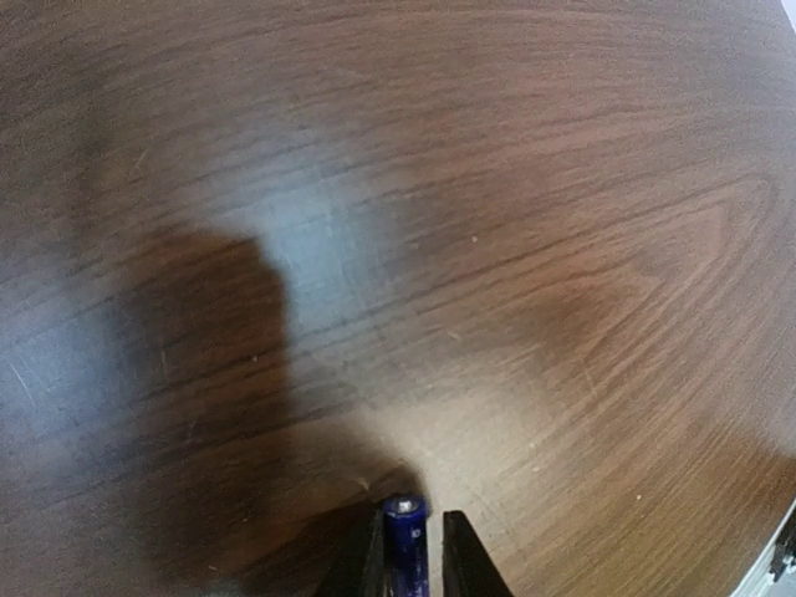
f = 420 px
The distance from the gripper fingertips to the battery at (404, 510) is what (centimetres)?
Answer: 0.6 centimetres
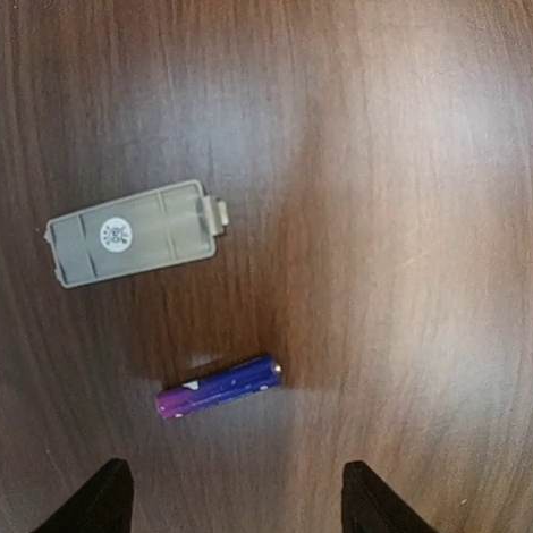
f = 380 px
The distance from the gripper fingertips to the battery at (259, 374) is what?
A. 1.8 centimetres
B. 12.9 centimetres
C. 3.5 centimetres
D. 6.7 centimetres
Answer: C
